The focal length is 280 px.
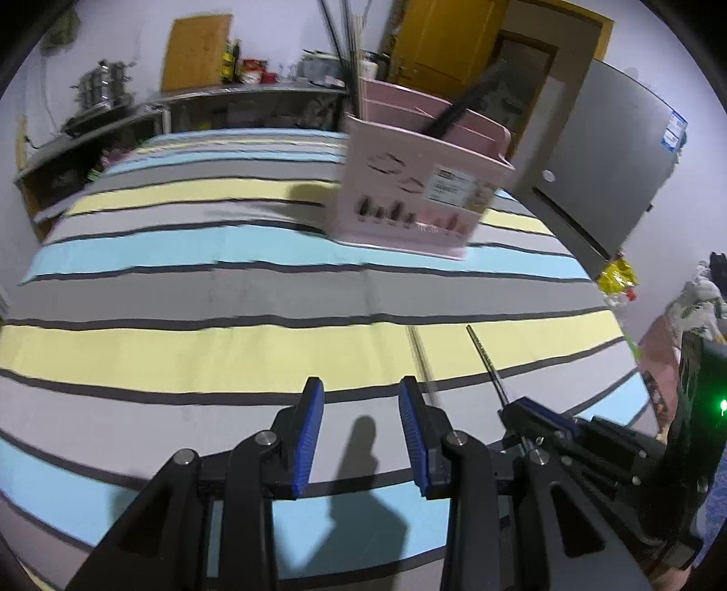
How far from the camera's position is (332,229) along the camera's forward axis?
0.239 metres

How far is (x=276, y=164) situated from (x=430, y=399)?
32.6 cm

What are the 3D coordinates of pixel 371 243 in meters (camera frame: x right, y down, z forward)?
(0.011, -0.061, 0.244)

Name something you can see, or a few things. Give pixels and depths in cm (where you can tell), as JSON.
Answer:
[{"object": "yellow door", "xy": [435, 41]}, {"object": "loose chopstick", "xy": [420, 358], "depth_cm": 18.2}, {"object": "striped cloth", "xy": [181, 272], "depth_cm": 17.9}, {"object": "grey fridge", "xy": [599, 154]}, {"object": "basket", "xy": [422, 186], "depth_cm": 20.6}]

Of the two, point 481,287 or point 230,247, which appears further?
point 481,287

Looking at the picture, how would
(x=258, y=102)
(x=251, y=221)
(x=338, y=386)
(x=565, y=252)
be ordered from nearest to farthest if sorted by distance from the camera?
1. (x=338, y=386)
2. (x=251, y=221)
3. (x=565, y=252)
4. (x=258, y=102)

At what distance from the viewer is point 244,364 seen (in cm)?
15.1

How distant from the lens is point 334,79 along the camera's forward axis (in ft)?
3.563

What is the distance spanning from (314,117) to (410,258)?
1.558 meters

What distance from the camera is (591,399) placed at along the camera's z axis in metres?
0.190

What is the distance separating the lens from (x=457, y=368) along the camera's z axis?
184 mm

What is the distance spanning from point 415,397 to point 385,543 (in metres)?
0.084

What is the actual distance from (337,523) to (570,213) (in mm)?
1304

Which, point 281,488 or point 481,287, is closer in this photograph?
point 281,488

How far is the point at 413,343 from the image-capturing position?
18.9cm

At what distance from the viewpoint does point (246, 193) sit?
260 mm

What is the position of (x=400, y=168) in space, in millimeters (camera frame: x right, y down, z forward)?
(32, -110, 193)

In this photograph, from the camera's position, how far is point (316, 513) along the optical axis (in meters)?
0.110
